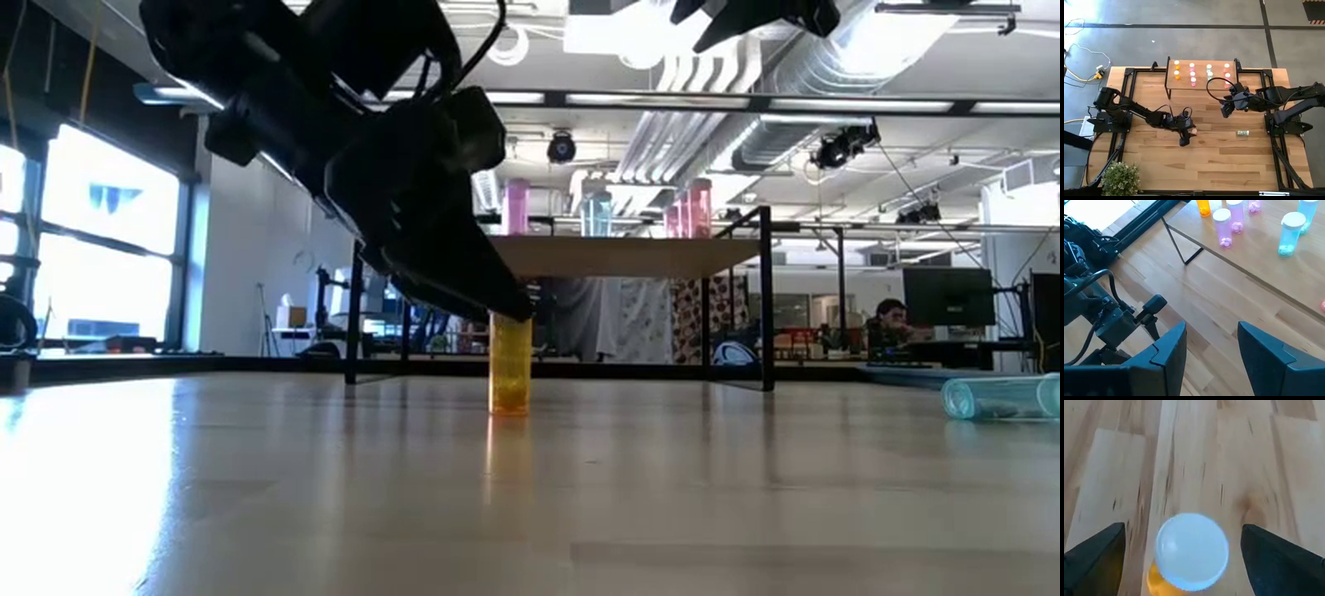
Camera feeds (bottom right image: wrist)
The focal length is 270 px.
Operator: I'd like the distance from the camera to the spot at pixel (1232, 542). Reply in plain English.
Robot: Relative to the camera, the spot at pixel (1232, 542) sits at a depth of 0.167 m.
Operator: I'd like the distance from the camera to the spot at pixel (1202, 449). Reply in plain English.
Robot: Relative to the camera, the spot at pixel (1202, 449) sits at a depth of 0.194 m.
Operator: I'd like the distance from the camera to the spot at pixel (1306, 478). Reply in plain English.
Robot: Relative to the camera, the spot at pixel (1306, 478) sits at a depth of 0.203 m.
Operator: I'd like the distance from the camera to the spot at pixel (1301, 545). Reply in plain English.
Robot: Relative to the camera, the spot at pixel (1301, 545) sits at a depth of 0.177 m.
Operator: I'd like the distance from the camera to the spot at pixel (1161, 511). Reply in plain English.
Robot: Relative to the camera, the spot at pixel (1161, 511) sits at a depth of 0.165 m.
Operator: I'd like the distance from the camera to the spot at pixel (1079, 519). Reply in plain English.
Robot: Relative to the camera, the spot at pixel (1079, 519) sits at a depth of 0.151 m.
